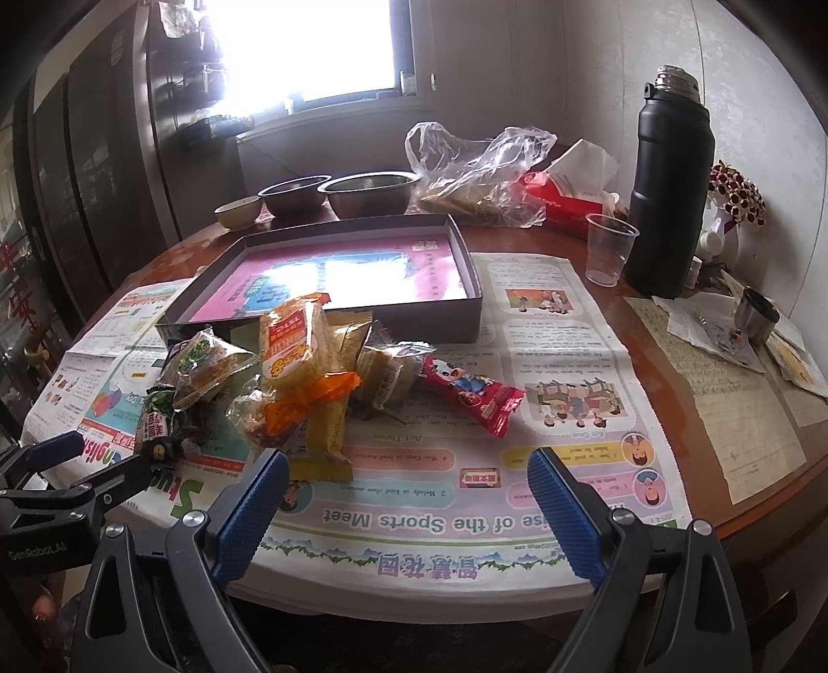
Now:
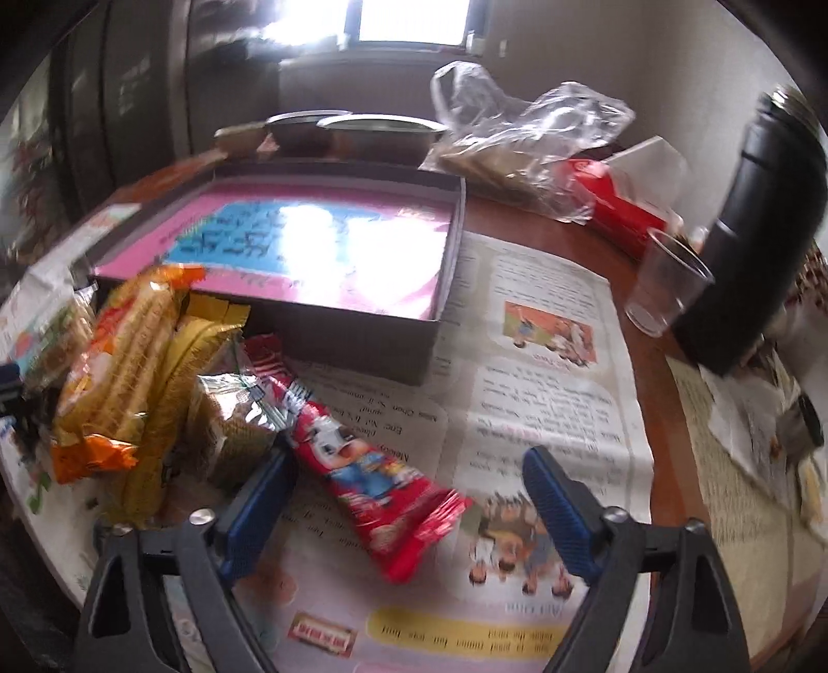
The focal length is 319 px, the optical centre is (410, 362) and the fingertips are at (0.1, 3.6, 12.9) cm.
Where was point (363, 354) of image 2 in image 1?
[440, 328]
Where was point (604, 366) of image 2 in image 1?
[579, 311]
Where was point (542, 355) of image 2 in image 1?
[538, 313]
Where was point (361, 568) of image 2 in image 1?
[481, 434]
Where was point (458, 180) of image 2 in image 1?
[446, 217]
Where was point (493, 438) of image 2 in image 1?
[527, 356]
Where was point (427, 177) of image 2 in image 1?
[421, 219]
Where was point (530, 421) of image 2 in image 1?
[544, 345]
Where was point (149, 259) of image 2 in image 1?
[230, 313]
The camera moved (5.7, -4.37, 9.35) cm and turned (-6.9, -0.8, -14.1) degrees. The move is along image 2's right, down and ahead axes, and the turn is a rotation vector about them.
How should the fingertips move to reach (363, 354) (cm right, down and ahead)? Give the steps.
Same point in image 1: (440, 328)
Lens distortion: small
With the camera's turn undone = (440, 328) rotated by (6.9, 0.8, 14.1) degrees = (457, 298)
Parallax in x = 457 − 363 = 94 px
Pixels from centre = 457 − 410 = 47 px
Depth = (focal length × move right − pixels from centre × move ahead) / parallax = (319 × 5.7 − 47 × 9.35) / 94 = (1818.3 − 439.45) / 94 = 1378.85 / 94 = 14.7 cm
Right of the camera = (x − centre x) × depth / focal length = (363 − 410) × 14.7 / 319 = -2.2 cm
Down from the camera = (y − centre y) × depth / focal length = (354 − 362) × 14.7 / 319 = -0.4 cm
Offset = (right, down, depth) − fingertips = (-2.2, -0.4, 14.7) − (0.1, 3.6, 12.9) = (-2.3, -4.0, 1.8) cm
Would closing now pinch that exact spot? no
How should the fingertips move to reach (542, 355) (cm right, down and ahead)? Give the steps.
Same point in image 1: (538, 313)
Lens distortion: small
With the camera's turn undone = (538, 313) rotated by (6.9, 0.8, 14.1) degrees = (559, 307)
Parallax in y = 307 − 355 = -48 px
Pixels from centre = 307 − 362 = -55 px
Depth = (focal length × move down − pixels from centre × move ahead) / parallax = (319 × (-4.37) − (-55) × 9.35) / (-48) = (-1394.03 − (-514.25)) / (-48) = -879.78 / (-48) = 18.3 cm
Right of the camera ≈ 8.0 cm
Down from the camera ≈ -0.4 cm
Offset = (right, down, depth) − fingertips = (8.0, -0.4, 18.3) − (0.1, 3.6, 12.9) = (7.9, -4.0, 5.4) cm
Would closing now pinch that exact spot? no
